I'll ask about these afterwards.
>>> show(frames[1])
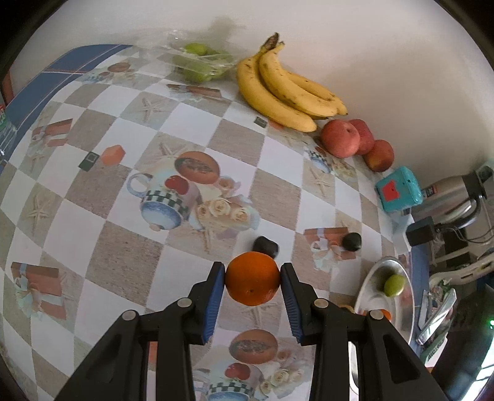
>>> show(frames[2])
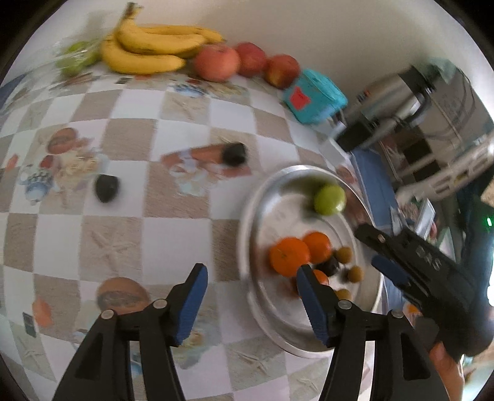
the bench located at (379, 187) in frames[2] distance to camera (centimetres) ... 37.1
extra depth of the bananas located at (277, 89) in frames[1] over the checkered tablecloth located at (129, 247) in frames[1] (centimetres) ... 9.4
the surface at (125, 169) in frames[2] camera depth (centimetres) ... 16.0
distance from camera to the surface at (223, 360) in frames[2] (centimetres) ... 14.3
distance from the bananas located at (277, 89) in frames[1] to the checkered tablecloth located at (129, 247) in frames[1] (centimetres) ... 28.7
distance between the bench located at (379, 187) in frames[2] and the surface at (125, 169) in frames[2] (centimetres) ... 48.2
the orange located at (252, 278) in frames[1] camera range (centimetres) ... 10.9
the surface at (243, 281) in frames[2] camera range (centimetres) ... 14.6
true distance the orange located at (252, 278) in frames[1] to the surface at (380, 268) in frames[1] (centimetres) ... 25.6
